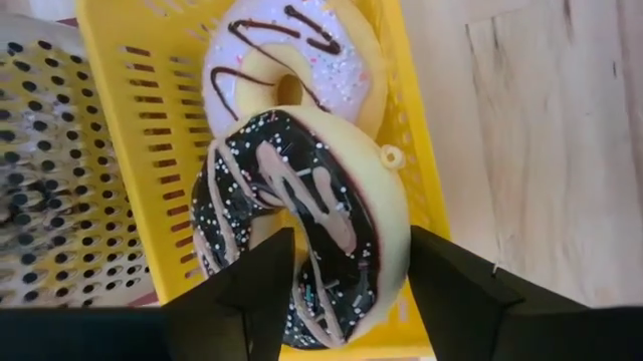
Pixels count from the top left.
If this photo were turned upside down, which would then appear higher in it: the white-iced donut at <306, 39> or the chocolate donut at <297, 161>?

The chocolate donut.

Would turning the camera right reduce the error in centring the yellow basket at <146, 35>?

No.

